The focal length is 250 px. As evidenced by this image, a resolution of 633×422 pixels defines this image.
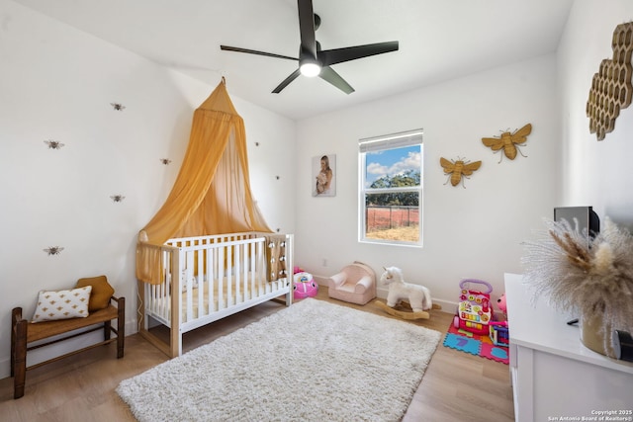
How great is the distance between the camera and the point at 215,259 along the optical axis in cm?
254

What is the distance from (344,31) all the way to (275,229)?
2673 millimetres

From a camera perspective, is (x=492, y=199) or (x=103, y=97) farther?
(x=492, y=199)

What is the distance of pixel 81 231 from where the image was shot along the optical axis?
2086 millimetres

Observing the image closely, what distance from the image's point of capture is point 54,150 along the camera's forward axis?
1.95 meters

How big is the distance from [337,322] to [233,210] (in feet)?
5.52

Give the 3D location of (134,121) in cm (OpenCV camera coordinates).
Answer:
(-174, -86, 236)

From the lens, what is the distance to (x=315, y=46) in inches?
64.1

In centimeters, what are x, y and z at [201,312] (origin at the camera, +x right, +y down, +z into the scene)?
(-99, 88, 213)

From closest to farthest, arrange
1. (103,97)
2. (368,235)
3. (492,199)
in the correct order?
(103,97) → (492,199) → (368,235)

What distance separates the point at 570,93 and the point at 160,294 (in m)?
3.71

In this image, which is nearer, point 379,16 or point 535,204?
point 379,16

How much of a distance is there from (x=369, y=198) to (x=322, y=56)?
6.85ft

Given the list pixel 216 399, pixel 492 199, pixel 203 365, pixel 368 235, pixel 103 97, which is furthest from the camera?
pixel 368 235

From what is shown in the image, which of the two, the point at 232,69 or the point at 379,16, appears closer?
the point at 379,16

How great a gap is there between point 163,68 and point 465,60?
3.05m

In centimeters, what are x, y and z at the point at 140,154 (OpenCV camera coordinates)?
(-171, -55, 242)

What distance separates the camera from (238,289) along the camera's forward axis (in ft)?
8.01

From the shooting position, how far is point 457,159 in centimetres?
279

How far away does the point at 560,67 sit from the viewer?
2.15m

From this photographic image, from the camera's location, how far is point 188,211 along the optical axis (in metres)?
2.41

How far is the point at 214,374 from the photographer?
1.75 meters

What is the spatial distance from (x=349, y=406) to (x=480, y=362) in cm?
116
